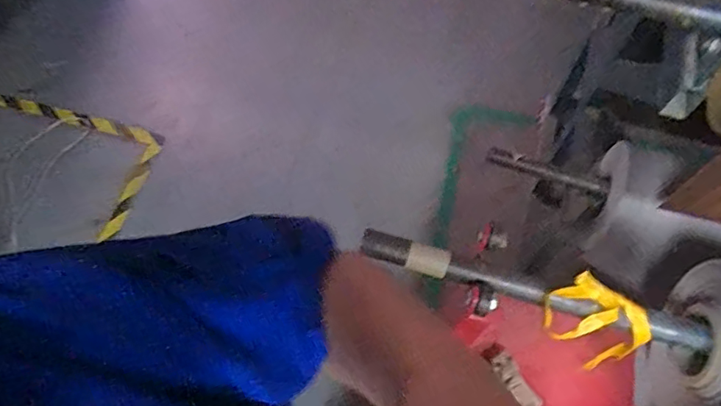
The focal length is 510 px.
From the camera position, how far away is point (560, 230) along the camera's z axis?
105.6 cm

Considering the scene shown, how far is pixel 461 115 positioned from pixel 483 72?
6.81 inches

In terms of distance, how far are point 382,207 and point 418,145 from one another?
316 mm

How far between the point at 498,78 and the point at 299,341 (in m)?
1.711

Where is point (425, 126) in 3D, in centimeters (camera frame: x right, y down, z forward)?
(26.4, -30.8, 207.5)

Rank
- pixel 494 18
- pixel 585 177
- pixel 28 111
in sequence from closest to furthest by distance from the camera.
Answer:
pixel 585 177
pixel 494 18
pixel 28 111

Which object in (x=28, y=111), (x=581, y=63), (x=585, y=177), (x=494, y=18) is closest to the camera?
(x=585, y=177)

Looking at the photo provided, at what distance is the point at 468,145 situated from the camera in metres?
1.854

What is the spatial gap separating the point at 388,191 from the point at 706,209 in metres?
1.523

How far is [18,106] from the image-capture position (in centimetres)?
206.1

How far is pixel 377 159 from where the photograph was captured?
2.191 metres

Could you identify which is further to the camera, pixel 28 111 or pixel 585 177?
pixel 28 111

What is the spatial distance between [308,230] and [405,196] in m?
1.871

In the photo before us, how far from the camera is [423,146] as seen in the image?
2116 millimetres

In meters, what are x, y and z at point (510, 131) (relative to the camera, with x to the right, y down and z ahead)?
(0.534, -0.255, 1.819)

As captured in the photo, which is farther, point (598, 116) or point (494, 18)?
point (494, 18)

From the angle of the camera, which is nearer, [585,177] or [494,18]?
[585,177]

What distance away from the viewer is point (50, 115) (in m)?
2.021

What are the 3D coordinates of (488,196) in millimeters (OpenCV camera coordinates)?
(449, -25, 1801)

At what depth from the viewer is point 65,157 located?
1.861 m

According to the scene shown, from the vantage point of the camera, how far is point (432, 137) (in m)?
2.082

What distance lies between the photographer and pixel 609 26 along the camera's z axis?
124.6 cm

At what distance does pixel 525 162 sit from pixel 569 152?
0.264 meters
